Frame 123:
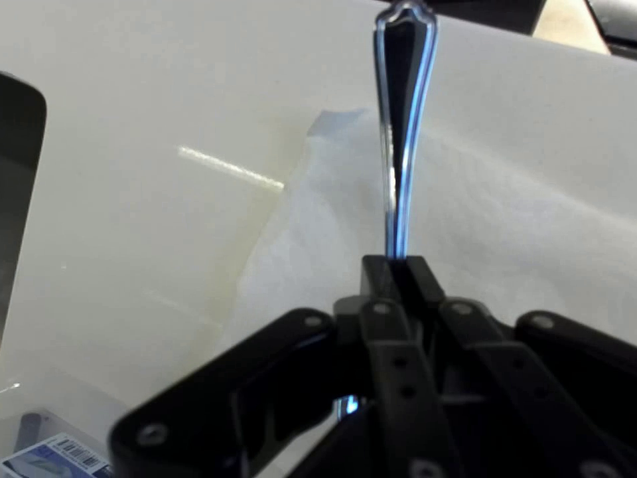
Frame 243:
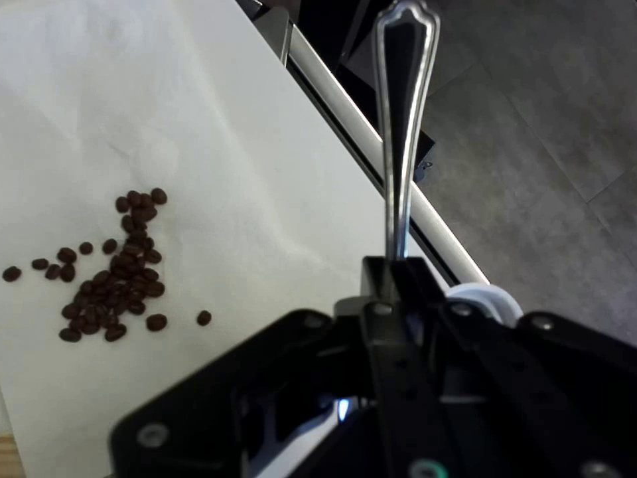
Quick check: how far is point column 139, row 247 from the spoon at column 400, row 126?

about 7.5 in

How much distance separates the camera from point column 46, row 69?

about 11.5 in

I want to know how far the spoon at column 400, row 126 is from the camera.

about 5.9 in

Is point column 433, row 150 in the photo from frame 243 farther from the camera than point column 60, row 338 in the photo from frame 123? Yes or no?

yes

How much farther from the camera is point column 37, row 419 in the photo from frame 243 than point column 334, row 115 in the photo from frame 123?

1.9 in

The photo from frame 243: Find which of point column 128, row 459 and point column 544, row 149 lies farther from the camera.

point column 544, row 149

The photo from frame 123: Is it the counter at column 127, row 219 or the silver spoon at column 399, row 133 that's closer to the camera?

the silver spoon

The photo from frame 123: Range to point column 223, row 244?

about 9.8 in

